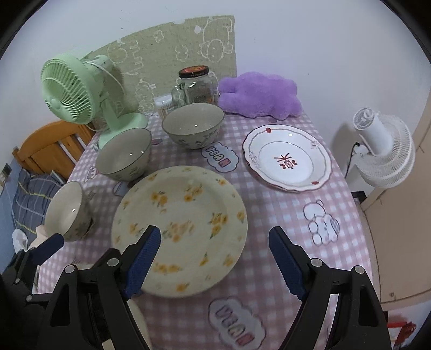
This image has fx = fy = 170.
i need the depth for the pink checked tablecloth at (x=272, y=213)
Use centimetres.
Approximately 25.3 cm.

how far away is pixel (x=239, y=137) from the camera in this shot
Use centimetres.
Approximately 36.6 cm.

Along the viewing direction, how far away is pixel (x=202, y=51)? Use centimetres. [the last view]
Approximately 34.4 cm.

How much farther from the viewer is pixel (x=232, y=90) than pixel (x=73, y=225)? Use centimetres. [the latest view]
Approximately 20.5 cm.

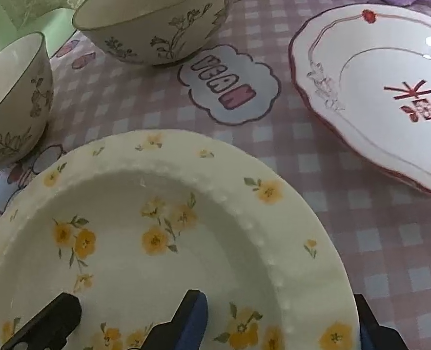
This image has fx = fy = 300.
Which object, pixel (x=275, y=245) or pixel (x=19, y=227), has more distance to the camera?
Pixel (x=19, y=227).

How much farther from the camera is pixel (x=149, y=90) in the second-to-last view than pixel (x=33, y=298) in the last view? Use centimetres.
29.6 cm.

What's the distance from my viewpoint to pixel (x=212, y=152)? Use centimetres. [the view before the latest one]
Approximately 34.7 cm.

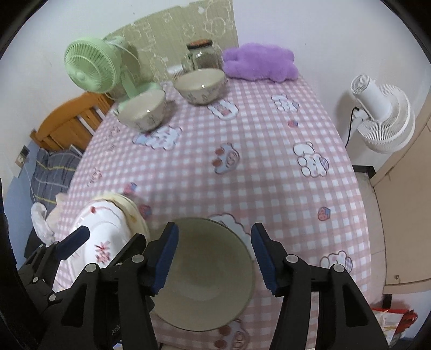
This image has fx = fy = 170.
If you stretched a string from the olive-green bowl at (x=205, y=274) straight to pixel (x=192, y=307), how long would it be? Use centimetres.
Approximately 4.0 cm.

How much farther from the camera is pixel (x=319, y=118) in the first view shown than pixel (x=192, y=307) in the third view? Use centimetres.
35.5 cm.

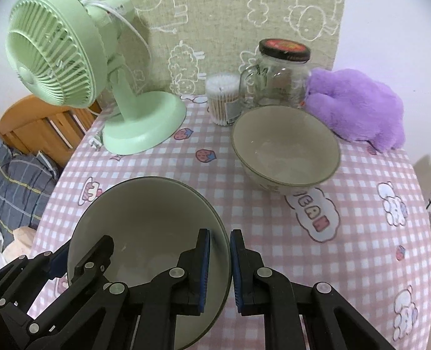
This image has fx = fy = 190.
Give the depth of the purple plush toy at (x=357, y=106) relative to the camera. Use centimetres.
Approximately 24.0 cm.

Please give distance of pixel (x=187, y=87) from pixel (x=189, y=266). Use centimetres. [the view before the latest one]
Approximately 40.3 cm.

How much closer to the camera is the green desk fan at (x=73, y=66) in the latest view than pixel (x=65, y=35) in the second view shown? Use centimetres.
19.1 cm.

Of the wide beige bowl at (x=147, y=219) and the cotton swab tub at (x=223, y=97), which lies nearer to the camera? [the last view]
The wide beige bowl.

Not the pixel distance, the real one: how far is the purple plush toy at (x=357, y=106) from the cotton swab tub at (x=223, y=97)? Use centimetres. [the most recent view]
Approximately 22.5 cm.

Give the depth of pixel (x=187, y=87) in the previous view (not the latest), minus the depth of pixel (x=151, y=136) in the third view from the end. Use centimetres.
22.3 cm.

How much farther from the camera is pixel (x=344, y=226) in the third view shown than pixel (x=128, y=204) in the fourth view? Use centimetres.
5.5 cm.

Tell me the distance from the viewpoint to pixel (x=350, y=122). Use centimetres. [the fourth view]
Approximately 25.4 cm.

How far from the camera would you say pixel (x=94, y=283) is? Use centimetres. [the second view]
Approximately 14.4 cm.

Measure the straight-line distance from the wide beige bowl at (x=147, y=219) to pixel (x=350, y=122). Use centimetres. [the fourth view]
Approximately 32.3 cm.

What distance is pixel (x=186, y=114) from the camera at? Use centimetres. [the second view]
Approximately 20.1 cm.

